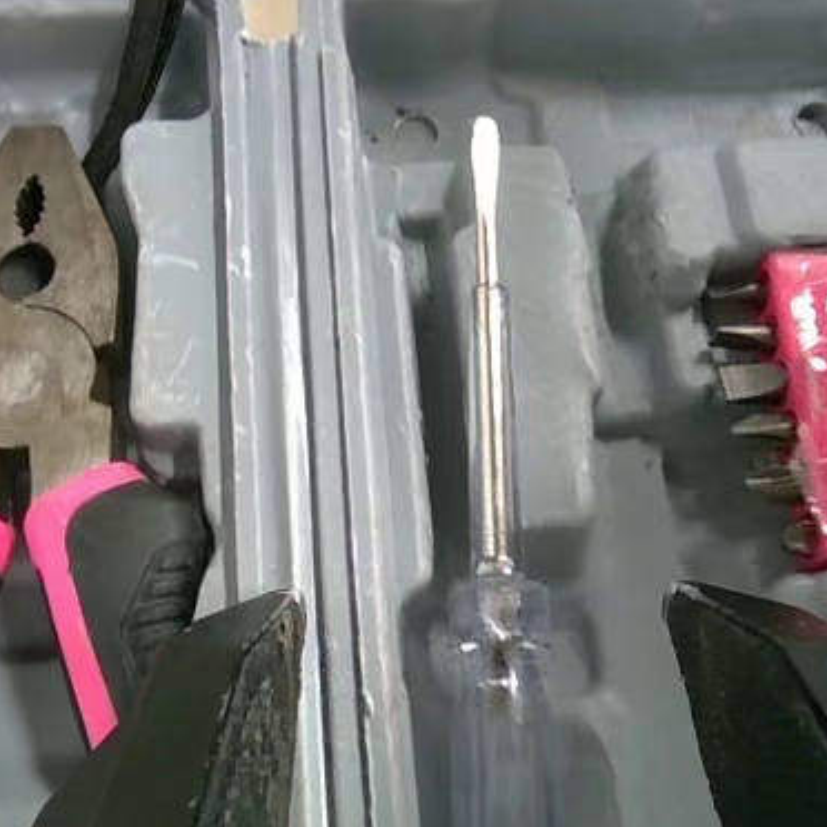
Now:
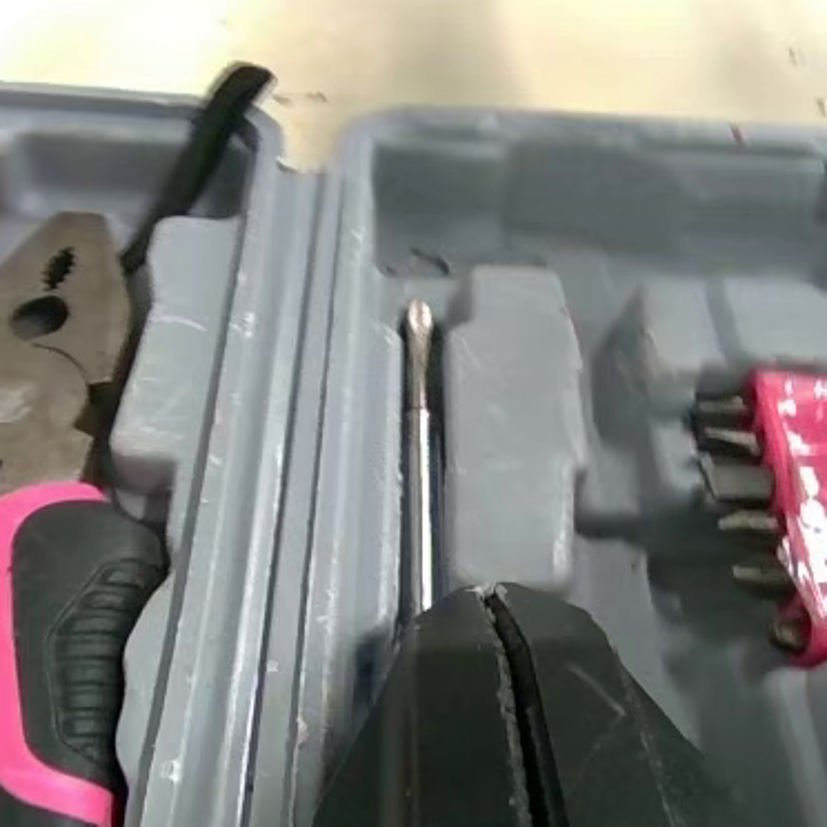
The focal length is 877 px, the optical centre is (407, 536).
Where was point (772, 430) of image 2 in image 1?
[784, 322]
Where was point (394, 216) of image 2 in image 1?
[370, 73]
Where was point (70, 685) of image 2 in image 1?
[149, 674]
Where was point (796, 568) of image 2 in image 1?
[807, 474]
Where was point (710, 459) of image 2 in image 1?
[722, 354]
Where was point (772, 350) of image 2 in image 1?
[786, 226]
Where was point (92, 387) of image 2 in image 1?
[98, 350]
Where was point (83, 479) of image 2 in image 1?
[112, 456]
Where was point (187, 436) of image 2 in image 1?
[206, 399]
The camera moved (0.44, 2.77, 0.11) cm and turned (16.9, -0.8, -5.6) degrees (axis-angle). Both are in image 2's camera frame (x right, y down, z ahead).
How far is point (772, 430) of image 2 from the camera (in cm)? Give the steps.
Match in image 1: (784, 322)
Lens distortion: small
Corrected for the turn = (784, 322) rotated by (-16.9, 0.8, 5.6) degrees = (797, 622)
Disparity in y = 622 − 430 = 192 px
Pixels from centre = 622 − 536 = 86 px
Depth = (focal length × move down − pixels from centre × move ahead) ÷ disparity = (877 × 2.77 − 86 × 0.11) ÷ 192 = (2429.29 − 9.46) ÷ 192 = 2419.83 ÷ 192 = 12.6 cm
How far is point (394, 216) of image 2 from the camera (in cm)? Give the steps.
Match in image 1: (370, 73)
Lens distortion: small
Corrected for the turn = (370, 73) rotated by (-16.9, 0.8, 5.6) degrees = (414, 366)
Disparity in y = 366 − 216 = 150 px
Pixels from centre = 366 − 536 = -170 px
Depth = (focal length × move down − pixels from centre × move ahead) ÷ disparity = (877 × 2.77 − (-170) × 0.11) ÷ 150 = (2429.29 − (-18.7)) ÷ 150 = 2447.99 ÷ 150 = 16.3 cm
